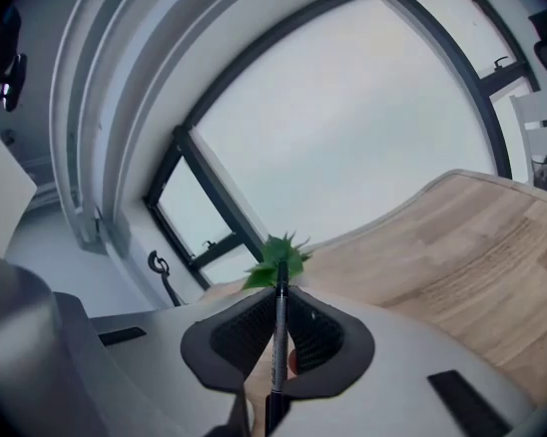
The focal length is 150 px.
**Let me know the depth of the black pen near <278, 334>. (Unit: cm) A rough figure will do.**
9 cm

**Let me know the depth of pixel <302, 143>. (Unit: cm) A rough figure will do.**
73 cm

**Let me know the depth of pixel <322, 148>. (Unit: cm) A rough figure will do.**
71 cm

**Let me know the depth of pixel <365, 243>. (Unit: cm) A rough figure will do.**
36 cm

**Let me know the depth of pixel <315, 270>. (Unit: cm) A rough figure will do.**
41 cm

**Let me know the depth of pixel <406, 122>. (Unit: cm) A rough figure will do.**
50 cm

